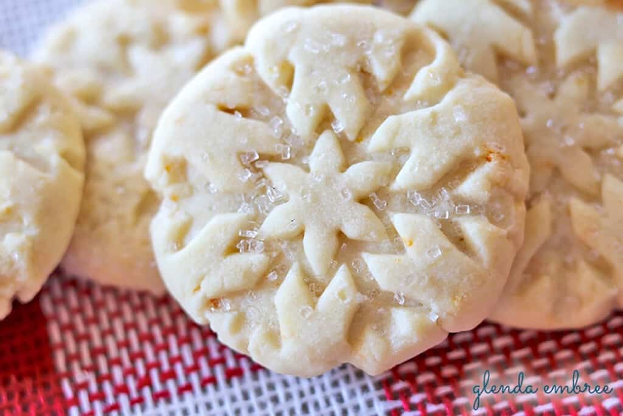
Measured in 3D, the distance from the shortbread cookie at (339, 192) to the spot at pixel (583, 222) is 1.7 inches.
The estimated depth of the shortbread cookie at (339, 192) from the camera is 6.3 inches.
From the lens, the spot at pixel (448, 290) is about 6.2 inches away.
